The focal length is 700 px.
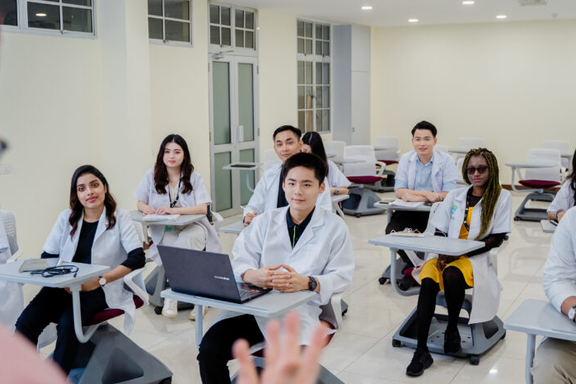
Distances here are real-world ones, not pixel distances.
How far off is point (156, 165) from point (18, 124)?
1.97 metres

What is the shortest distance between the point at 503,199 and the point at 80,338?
2857 millimetres

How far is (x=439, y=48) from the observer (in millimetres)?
13463

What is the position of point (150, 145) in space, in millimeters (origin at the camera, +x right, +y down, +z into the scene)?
(-1569, -532, 8006)

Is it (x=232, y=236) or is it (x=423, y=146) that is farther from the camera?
(x=232, y=236)

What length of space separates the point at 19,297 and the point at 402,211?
11.5 ft

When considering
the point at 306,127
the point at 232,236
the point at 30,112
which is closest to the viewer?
the point at 30,112

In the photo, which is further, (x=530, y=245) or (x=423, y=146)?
(x=530, y=245)

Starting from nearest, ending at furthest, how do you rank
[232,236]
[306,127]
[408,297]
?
[408,297] < [232,236] < [306,127]

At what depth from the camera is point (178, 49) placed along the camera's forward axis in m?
8.78

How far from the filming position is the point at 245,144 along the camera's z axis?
409 inches

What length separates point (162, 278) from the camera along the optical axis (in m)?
5.93

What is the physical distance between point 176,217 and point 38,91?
2.60m

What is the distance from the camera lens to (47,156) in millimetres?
7283

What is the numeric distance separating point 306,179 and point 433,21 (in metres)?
9.65

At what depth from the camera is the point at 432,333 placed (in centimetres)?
493

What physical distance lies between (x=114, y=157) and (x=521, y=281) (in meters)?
4.59

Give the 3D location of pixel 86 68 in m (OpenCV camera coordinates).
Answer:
(-2.19, -1.34, 7.64)

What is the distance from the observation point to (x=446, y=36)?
13.4 m

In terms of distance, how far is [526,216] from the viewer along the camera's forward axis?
9.60 meters

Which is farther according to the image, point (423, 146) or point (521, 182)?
point (521, 182)

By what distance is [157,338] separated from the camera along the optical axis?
5015 mm

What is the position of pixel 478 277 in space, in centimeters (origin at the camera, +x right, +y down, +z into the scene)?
(125, 56, 454)
